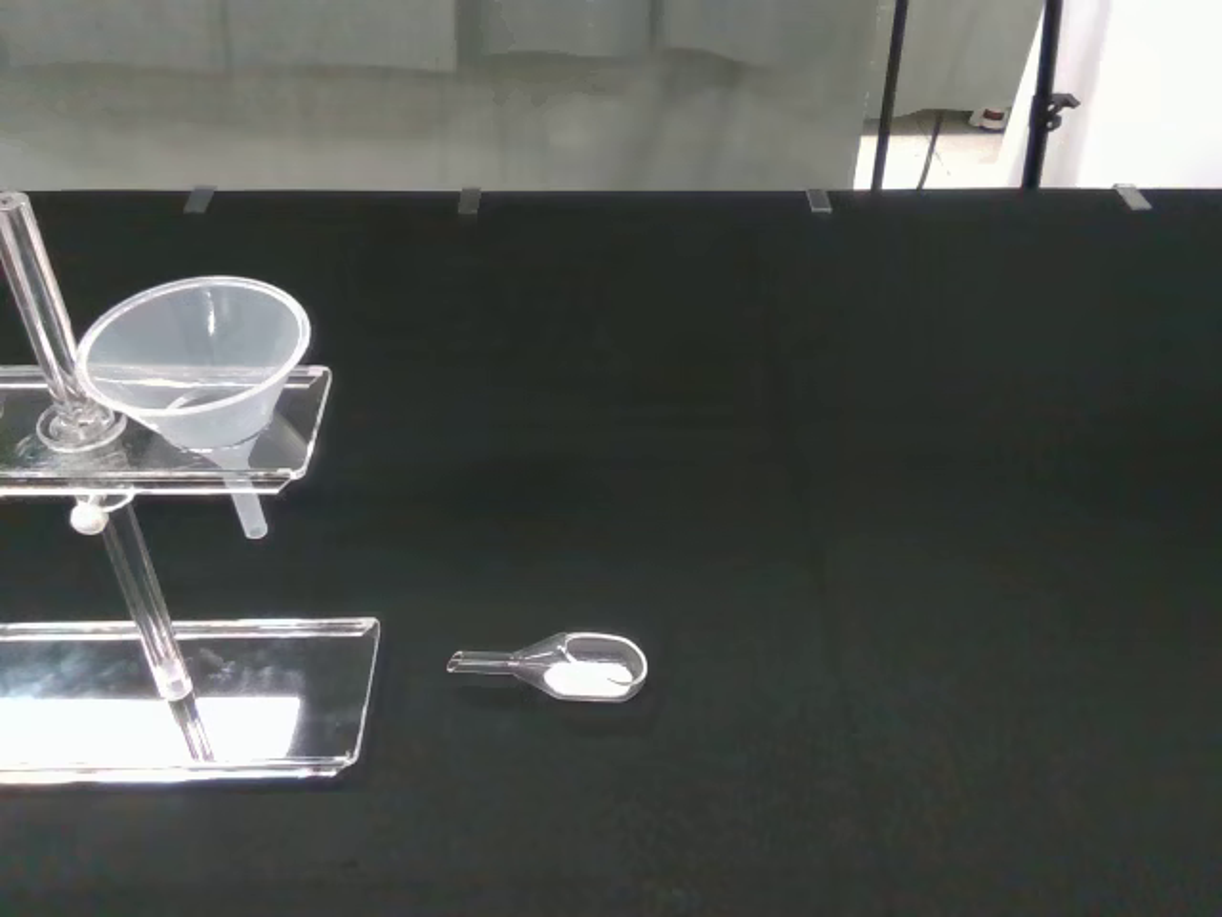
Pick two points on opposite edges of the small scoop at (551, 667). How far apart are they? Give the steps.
True size ≈ 10.7 cm
Edges: (447, 667), (646, 667)
Size in pixels = 646 - 447 = 199 px
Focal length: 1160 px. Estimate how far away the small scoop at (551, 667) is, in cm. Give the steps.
Distance from the camera = focal length * true size / size in pixels = 1160 * 10.7 / 199 = 62.4 cm
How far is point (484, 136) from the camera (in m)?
1.260
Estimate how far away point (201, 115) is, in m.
1.227
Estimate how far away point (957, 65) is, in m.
2.667
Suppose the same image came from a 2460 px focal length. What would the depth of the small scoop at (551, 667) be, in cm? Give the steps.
Distance from the camera = focal length * true size / size in pixels = 2460 * 10.7 / 199 = 132.3 cm
